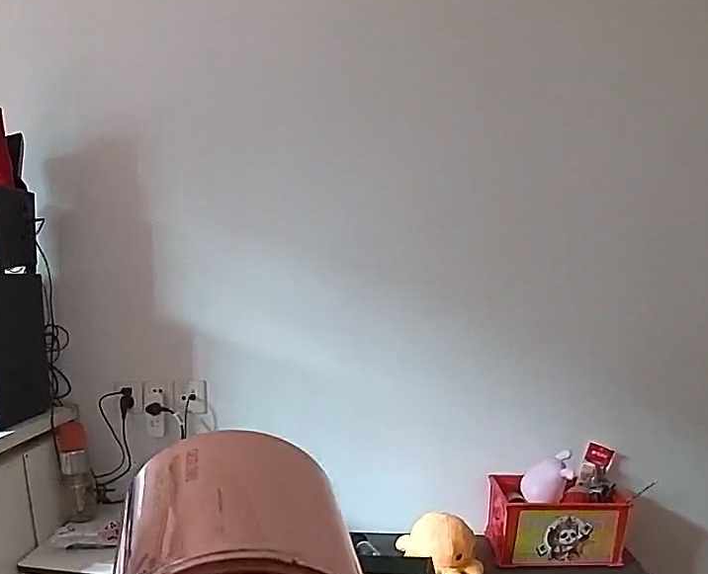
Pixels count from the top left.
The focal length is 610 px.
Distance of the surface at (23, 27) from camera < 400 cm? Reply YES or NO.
YES

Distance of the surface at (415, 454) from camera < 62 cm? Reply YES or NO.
NO

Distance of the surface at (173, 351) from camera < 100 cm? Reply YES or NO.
NO

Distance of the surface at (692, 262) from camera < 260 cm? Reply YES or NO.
YES

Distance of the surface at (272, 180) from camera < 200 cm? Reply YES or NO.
YES

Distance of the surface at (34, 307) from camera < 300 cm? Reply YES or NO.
YES

